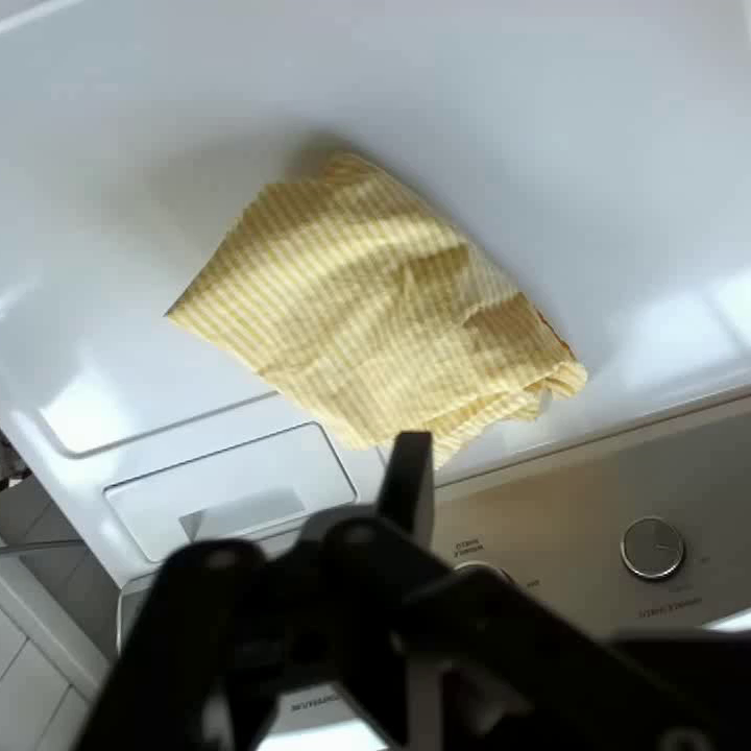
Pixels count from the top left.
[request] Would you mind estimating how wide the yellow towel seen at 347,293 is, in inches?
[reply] ~9.4 in
